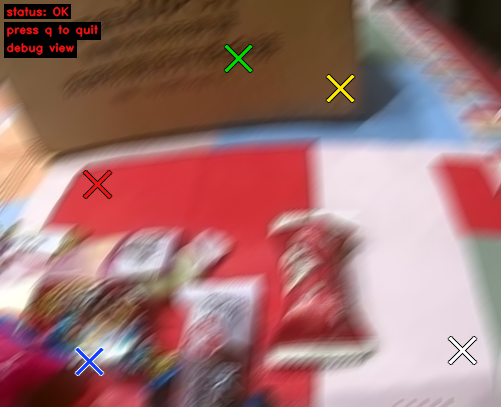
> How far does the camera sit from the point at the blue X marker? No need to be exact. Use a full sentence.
Seen from the camera, the point at the blue X marker lies at a depth of 13 centimeters.
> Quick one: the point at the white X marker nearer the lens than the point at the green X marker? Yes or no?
Yes
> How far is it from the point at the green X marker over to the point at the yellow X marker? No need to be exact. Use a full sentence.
The straight-line distance between the point at the green X marker and the point at the yellow X marker is 6 centimeters.
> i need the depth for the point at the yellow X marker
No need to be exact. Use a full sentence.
From the viewpoint of this photo, the point at the yellow X marker is 22 centimeters away.
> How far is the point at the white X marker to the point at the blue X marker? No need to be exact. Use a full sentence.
The point at the white X marker and the point at the blue X marker are 14 centimeters apart.
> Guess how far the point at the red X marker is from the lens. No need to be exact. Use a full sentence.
The point at the red X marker is at a depth of 23 centimeters.
